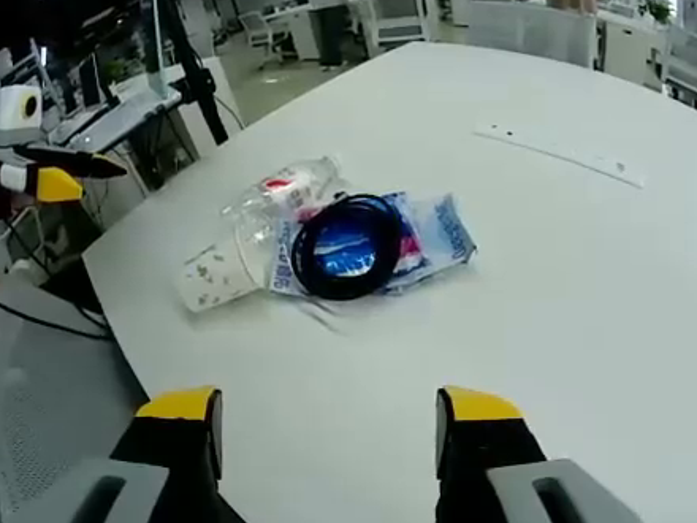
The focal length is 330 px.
Q1. Tell me if the spot at pixel [558, 97] is beyond 1000 mm from the camera. (yes/no)
A1. No.

Q2. I want to know how far the spot at pixel [319, 26] is from the camera.
A2. 3122 mm.

Q3. Please compare the spot at pixel [119, 450] and the spot at pixel [290, 371] and say which is nearer to the camera.
A3. The spot at pixel [119, 450].

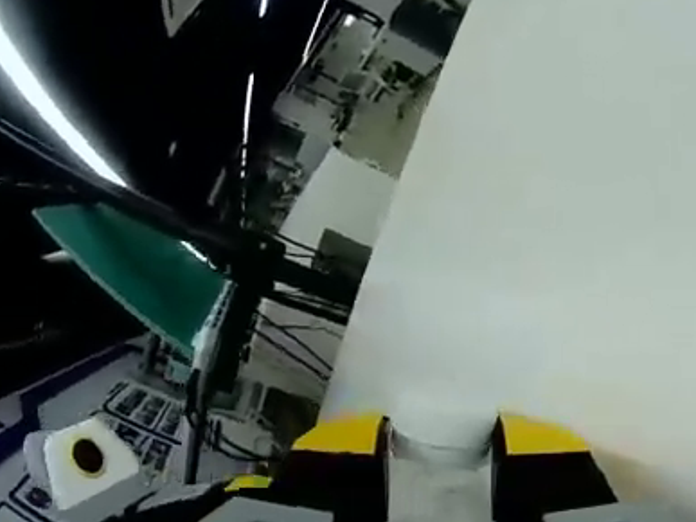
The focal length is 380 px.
Q4. Tell me if the spot at pixel [348, 42] is beyond 8800 mm from the camera. (yes/no)
A4. No.

Q5. I want to know how far the spot at pixel [499, 24] is from the camera.
A5. 359 mm.

Q6. Please compare the spot at pixel [418, 447] and the spot at pixel [412, 193] and say which is nearer to the camera.
A6. The spot at pixel [418, 447].

